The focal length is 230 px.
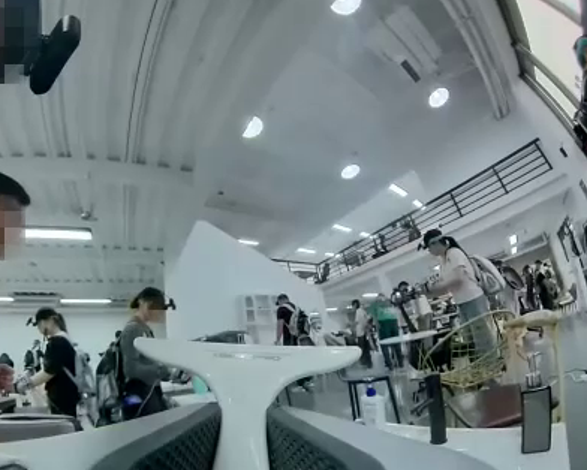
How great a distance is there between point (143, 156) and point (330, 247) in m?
7.60

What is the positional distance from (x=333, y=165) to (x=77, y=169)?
644.8cm

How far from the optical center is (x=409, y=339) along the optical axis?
5.390ft

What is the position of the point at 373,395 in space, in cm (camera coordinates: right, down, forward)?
(25.7, 45.2, 54.8)

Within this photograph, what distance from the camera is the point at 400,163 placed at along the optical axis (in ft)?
21.51

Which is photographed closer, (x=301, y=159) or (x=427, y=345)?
(x=427, y=345)

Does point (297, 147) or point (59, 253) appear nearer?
point (59, 253)

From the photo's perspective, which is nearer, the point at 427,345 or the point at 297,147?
the point at 427,345

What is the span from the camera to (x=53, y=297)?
2.96 metres

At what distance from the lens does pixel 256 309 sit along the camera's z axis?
4.07 meters

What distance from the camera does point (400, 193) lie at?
24.530ft

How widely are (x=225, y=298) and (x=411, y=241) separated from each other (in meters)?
4.98

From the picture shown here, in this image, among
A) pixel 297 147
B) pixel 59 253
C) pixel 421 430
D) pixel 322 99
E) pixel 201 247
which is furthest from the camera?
pixel 297 147

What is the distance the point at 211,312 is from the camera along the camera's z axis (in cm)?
335.7

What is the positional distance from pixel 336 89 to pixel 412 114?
2.22 metres

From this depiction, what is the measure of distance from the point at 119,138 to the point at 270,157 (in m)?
4.80

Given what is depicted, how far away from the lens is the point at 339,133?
5.97 m

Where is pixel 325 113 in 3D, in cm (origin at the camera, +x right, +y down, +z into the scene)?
(81.8, -290.0, 532.0)

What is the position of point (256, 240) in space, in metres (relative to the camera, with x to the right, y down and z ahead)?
(-1.310, 0.169, 8.089)

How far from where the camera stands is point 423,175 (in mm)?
6170

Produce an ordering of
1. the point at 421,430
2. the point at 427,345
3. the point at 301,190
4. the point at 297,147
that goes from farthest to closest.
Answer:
the point at 301,190 → the point at 297,147 → the point at 427,345 → the point at 421,430

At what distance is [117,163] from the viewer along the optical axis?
1.71m

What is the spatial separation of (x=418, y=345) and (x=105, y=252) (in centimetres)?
421.4
